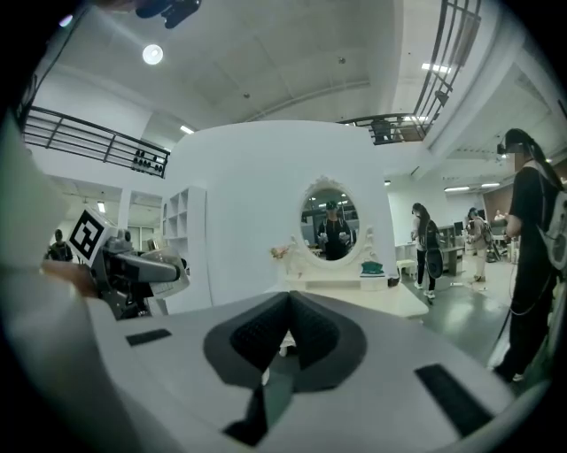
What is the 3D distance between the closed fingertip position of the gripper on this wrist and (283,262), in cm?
103.0

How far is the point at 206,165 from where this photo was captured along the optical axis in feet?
5.847

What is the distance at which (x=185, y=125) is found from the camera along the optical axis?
3633mm

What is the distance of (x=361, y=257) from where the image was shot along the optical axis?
87.3 cm

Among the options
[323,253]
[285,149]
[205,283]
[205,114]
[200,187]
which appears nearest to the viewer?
[323,253]

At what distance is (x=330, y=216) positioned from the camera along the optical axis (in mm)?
1075

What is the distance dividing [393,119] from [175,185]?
17.431 feet

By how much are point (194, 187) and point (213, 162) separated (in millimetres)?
487

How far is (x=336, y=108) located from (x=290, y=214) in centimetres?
544.7

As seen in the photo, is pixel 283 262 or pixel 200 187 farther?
pixel 200 187

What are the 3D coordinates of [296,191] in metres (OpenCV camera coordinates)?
(0.084, -0.289, 1.139)

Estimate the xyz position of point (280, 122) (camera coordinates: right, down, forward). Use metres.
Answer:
(-0.073, -1.183, 1.324)

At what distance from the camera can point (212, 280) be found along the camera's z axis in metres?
1.485

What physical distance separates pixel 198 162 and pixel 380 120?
4214mm

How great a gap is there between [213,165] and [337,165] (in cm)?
169.2

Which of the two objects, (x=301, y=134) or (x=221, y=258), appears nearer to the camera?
(x=301, y=134)

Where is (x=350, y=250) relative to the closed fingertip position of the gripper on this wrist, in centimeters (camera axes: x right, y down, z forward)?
(49.8, 14.9, 86.0)

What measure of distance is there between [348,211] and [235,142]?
167.9 cm

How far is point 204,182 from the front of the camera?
1.745 m

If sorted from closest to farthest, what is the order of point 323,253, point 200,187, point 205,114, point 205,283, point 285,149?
1. point 323,253
2. point 285,149
3. point 205,283
4. point 200,187
5. point 205,114

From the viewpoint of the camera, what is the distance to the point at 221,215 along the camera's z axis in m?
1.500

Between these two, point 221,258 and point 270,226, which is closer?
point 270,226

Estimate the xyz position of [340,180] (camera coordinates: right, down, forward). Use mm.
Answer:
(431, -351, 1001)

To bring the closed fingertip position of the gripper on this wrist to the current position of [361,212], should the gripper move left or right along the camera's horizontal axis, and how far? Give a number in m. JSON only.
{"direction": "right", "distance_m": 0.557}

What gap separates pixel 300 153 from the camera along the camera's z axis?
1168mm

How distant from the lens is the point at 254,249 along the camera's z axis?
1.257 m

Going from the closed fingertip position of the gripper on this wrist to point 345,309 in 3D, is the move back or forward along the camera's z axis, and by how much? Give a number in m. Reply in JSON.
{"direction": "back", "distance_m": 0.040}
